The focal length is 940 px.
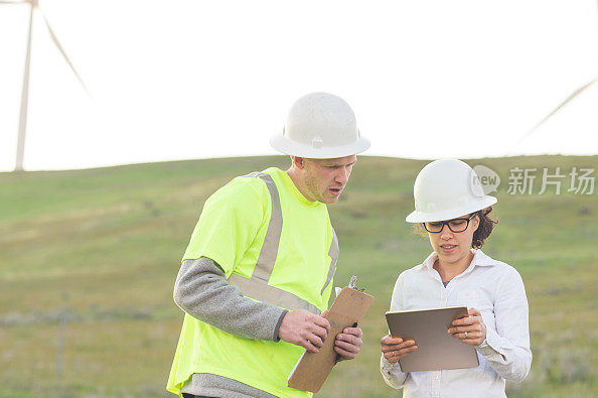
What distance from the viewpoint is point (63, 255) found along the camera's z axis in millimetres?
53430

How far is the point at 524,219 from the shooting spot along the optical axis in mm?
53080

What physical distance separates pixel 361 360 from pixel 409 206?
40214 millimetres

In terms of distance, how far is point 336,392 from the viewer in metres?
15.0

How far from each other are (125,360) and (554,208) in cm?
3783

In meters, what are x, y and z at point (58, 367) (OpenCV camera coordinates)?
(-4.88, 3.41, 19.20)

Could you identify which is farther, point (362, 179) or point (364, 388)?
point (362, 179)

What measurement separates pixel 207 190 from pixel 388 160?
51.3ft

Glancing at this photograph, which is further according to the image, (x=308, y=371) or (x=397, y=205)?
(x=397, y=205)

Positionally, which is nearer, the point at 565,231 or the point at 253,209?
the point at 253,209

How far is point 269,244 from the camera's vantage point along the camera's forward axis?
11.1ft

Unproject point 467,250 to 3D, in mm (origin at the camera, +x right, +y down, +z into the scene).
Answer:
(683, 208, 3831)

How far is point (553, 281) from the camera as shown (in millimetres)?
37911

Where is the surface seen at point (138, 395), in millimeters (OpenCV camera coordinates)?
(-2700, 3300, 15913)

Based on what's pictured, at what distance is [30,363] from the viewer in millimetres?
21182

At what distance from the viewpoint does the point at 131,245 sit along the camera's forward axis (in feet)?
177

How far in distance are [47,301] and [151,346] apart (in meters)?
16.8

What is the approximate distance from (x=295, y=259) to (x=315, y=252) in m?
0.12

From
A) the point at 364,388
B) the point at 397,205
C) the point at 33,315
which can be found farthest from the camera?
the point at 397,205

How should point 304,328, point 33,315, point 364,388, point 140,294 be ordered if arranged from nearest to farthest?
point 304,328
point 364,388
point 33,315
point 140,294

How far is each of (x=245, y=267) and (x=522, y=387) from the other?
12055 mm

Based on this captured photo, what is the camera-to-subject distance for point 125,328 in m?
28.3

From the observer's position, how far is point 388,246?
48.7 m
